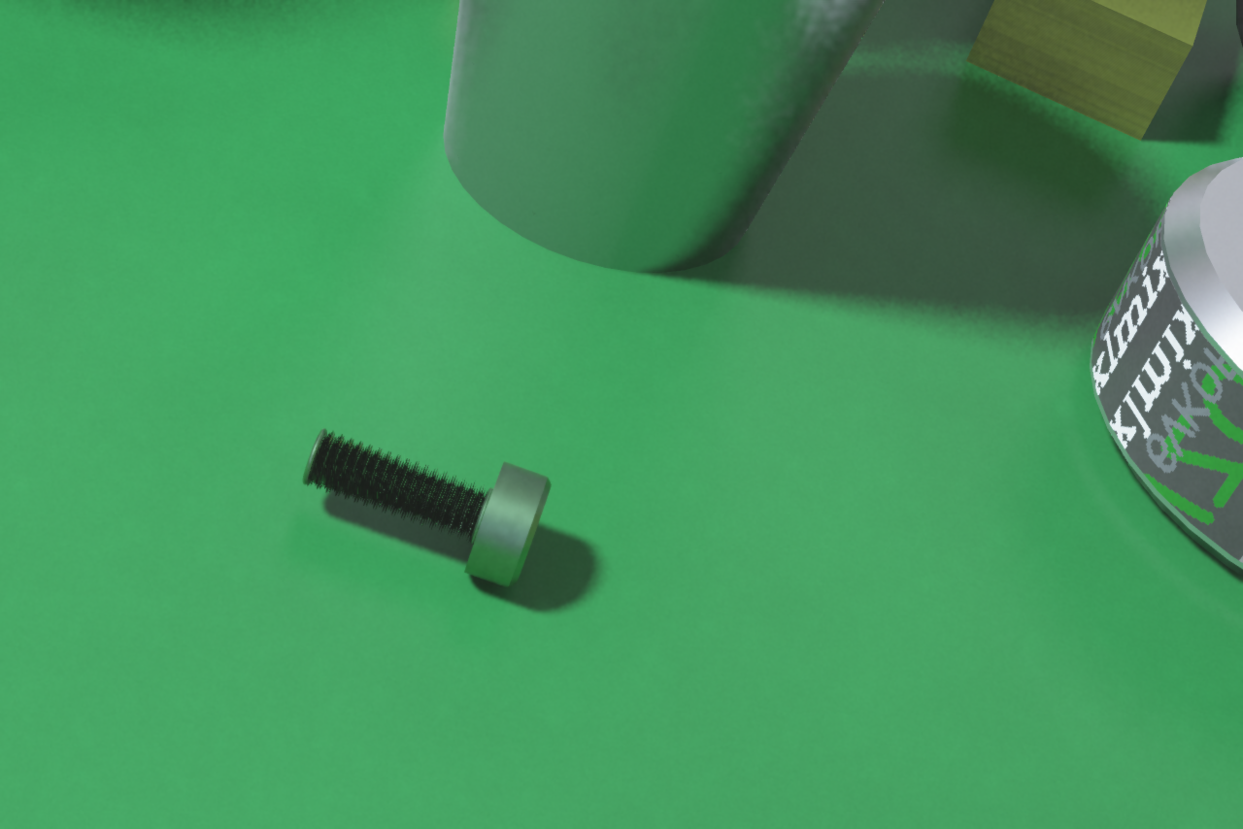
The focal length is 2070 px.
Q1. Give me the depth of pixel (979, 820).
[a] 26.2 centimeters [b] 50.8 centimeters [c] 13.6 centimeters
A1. [a] 26.2 centimeters

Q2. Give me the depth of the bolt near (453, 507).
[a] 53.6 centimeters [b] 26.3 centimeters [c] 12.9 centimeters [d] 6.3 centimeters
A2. [b] 26.3 centimeters

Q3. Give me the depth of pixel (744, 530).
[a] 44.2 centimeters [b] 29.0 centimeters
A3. [b] 29.0 centimeters

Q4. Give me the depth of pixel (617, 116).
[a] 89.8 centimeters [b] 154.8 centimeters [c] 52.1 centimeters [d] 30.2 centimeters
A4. [d] 30.2 centimeters

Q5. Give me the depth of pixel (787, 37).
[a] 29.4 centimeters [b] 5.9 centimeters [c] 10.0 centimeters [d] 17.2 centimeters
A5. [a] 29.4 centimeters

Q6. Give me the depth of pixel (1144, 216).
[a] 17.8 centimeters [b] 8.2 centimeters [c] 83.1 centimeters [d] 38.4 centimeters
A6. [d] 38.4 centimeters

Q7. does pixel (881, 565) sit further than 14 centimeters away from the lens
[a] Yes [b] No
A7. [a] Yes

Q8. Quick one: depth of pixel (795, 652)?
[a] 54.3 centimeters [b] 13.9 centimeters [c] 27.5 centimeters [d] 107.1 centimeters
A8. [c] 27.5 centimeters

